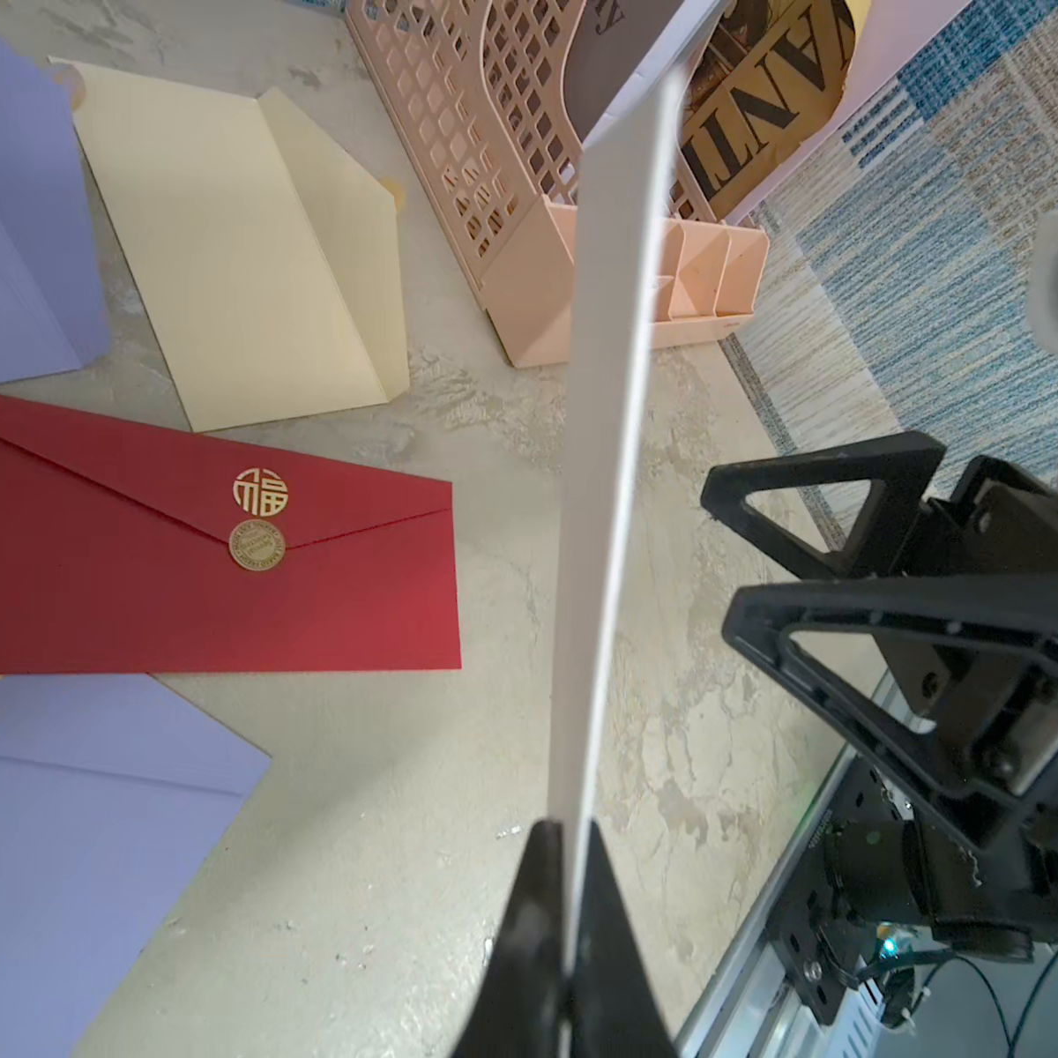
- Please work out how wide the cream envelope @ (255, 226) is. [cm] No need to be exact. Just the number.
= 14
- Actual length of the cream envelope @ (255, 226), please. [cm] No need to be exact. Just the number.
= 22
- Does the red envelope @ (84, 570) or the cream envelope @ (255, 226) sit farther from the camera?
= cream envelope
